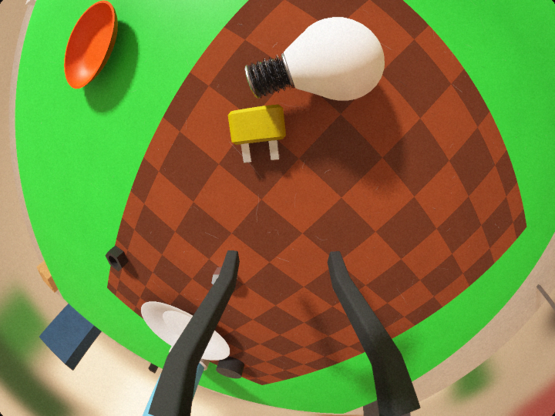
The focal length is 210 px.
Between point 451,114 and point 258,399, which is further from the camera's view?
point 258,399

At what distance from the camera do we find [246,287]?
238mm

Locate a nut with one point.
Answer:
[118, 256]

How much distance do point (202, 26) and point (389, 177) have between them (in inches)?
8.22

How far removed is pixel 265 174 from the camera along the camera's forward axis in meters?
0.179

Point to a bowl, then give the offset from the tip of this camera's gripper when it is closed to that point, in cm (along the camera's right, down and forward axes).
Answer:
[97,51], offset (-21.3, -21.5, -0.6)

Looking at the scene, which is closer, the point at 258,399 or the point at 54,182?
the point at 54,182

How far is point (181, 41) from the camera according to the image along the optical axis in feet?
0.449

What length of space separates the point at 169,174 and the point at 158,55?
12.1cm

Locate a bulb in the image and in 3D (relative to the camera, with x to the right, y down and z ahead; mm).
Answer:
(324, 62), at (25, -76, 93)

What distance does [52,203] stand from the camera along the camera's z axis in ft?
0.842

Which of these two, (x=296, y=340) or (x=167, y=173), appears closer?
(x=167, y=173)

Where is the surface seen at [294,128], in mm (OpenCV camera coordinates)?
(13, -62, 160)

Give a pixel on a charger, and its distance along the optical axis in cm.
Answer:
(257, 129), 14.5 cm

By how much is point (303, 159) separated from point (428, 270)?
0.618 ft

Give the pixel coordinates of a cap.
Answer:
(230, 367)

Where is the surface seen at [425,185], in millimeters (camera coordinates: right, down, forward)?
(132, -20, 160)

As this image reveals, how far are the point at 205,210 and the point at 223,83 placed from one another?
119mm

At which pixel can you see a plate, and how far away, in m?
(174, 326), 0.308 m

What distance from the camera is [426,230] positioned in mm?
177

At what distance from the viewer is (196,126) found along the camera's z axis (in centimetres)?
16.9

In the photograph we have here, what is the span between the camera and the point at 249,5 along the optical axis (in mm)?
119

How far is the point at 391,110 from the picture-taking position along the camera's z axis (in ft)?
0.462
